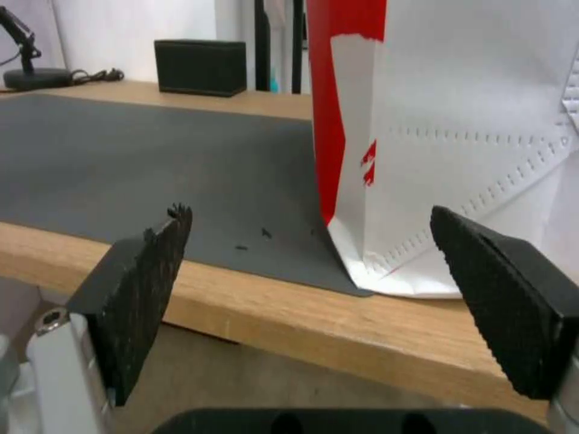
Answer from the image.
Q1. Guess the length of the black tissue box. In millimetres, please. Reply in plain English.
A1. In real life, the black tissue box is about 225 mm long.

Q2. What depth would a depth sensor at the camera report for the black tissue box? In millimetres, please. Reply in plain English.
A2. The black tissue box lies at roughly 726 mm from the camera.

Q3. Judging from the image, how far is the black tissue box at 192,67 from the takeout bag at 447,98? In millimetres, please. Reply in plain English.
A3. A string stretched from the black tissue box at 192,67 to the takeout bag at 447,98 would measure 682 mm.

